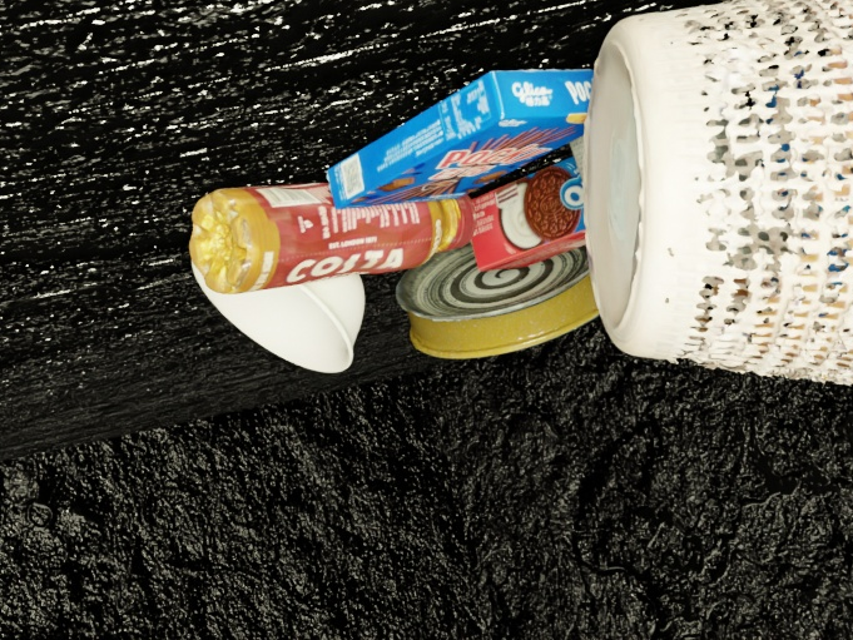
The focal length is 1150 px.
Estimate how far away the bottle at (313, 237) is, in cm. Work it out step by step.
Edges: (188, 244), (473, 221)
True size ≈ 16.8 cm
Size in pixels = √((473 - 188)² + (244 - 221)²) = 286 px
Distance = focal length · true size / size in pixels = 1150 · 16.8 / 286 = 67.6 cm
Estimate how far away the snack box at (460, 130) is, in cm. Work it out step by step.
Edges: (333, 204), (593, 74)
True size ≈ 15.5 cm
Size in pixels = √((593 - 333)² + (204 - 74)²) = 291 px
Distance = focal length · true size / size in pixels = 1150 · 15.5 / 291 = 61.3 cm
